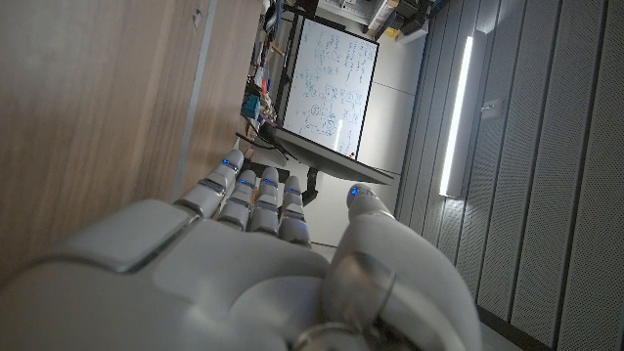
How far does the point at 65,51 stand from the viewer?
10.1 cm

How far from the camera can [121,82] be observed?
139mm

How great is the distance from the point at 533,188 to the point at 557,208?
0.15 m

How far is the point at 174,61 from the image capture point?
0.19m

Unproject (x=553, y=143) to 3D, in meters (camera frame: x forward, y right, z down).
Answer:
(1.219, 1.319, -0.162)

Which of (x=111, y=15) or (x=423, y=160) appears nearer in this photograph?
(x=111, y=15)

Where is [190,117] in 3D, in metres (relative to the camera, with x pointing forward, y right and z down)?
(0.248, -0.140, -0.061)

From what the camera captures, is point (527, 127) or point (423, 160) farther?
point (423, 160)

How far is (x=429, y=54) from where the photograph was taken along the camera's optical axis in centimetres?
247.5

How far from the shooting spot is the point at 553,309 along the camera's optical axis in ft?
3.47

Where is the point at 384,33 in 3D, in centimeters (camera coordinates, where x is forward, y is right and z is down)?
(248.2, 81.5, -146.7)

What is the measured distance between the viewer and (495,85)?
162.9 cm

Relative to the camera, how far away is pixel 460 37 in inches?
82.03

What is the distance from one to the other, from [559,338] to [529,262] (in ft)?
1.04

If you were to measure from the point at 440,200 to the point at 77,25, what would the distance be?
216.8 centimetres

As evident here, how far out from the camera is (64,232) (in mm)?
118

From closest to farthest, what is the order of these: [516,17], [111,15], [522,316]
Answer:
[111,15], [522,316], [516,17]

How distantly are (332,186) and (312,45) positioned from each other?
1.30 meters

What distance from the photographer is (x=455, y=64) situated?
82.06 inches

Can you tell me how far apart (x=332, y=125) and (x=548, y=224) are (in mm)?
1547

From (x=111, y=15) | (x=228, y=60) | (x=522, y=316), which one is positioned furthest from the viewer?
(x=522, y=316)

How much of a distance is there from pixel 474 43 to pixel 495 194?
3.744ft
